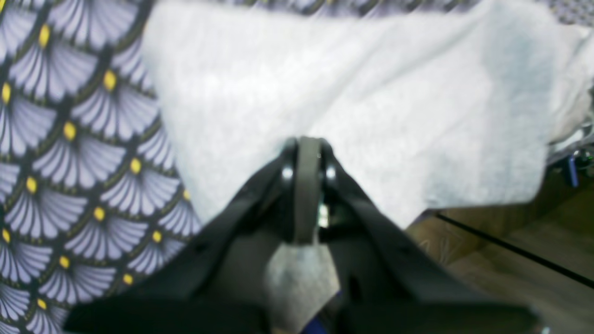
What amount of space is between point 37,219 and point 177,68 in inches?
3.59

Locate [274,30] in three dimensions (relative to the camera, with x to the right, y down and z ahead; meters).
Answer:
(-0.014, -0.072, 0.130)

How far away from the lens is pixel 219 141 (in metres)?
0.131

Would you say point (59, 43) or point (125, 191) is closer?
point (59, 43)

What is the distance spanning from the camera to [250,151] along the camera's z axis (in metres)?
0.138

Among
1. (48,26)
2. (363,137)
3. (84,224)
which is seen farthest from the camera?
(363,137)

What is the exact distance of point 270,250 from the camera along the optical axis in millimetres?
97

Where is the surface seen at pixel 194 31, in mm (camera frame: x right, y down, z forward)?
(-50, -64, 116)

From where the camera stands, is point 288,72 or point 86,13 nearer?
point 86,13

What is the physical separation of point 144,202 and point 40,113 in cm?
5.4

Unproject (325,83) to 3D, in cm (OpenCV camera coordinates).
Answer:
(1.4, -5.0, 14.6)

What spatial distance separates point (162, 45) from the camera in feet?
0.371

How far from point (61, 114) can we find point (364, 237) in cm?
13.1

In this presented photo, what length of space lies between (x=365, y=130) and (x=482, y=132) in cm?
11.4

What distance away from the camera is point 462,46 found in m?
0.187

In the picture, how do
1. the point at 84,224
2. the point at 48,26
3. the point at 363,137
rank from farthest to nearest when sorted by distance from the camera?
the point at 363,137
the point at 84,224
the point at 48,26

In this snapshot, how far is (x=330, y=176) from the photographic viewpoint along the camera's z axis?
0.308 ft

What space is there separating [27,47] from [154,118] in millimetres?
49

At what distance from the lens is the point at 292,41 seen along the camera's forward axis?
135mm

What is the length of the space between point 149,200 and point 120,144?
30mm

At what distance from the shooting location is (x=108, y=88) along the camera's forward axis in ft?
0.358

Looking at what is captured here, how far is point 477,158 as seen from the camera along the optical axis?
0.677ft

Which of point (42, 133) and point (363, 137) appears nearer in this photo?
point (42, 133)
